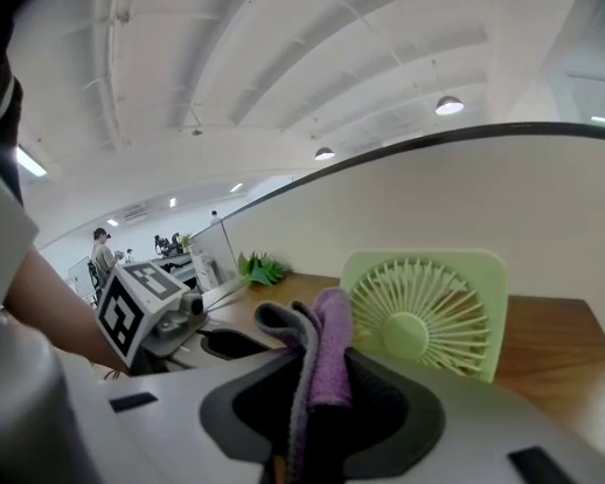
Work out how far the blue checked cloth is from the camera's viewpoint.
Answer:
This image doesn't seem to have a blue checked cloth in it.
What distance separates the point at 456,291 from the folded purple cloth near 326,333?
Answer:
9.0 cm
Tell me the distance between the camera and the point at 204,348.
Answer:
14.5 cm
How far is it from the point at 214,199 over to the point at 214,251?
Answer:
463.8 cm
